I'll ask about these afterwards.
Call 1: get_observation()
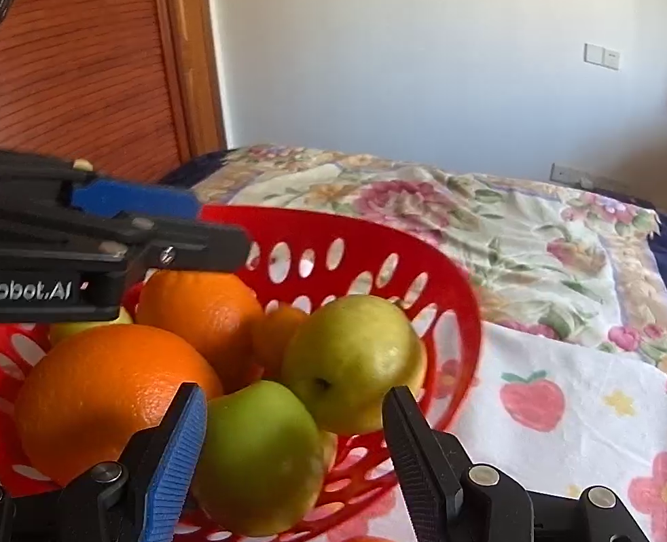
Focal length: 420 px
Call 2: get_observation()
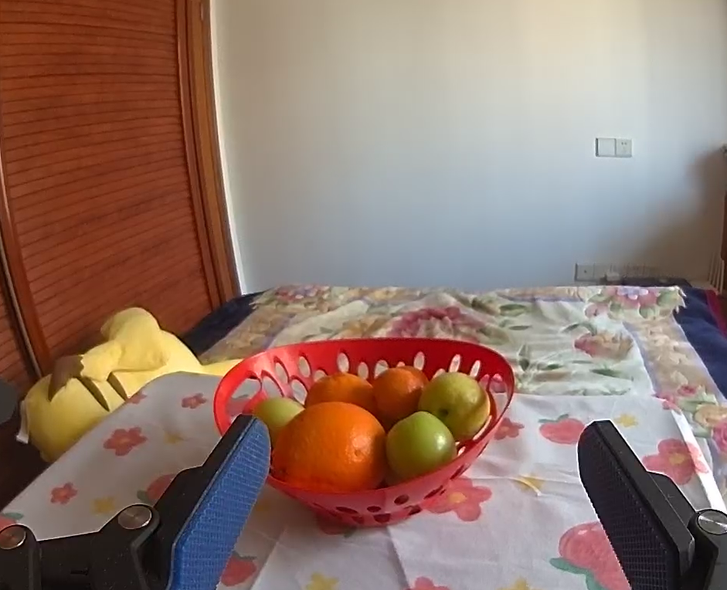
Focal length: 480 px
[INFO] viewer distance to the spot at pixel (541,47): 179 centimeters
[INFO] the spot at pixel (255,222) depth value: 249 centimeters
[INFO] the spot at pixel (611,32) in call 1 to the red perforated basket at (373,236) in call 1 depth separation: 105 centimeters
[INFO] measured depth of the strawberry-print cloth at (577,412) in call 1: 23 centimeters
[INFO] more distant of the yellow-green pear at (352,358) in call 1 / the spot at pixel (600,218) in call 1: the spot at pixel (600,218) in call 1
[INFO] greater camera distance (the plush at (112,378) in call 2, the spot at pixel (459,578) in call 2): the plush at (112,378) in call 2
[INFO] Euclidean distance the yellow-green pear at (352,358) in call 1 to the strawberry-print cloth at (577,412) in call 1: 19 centimeters
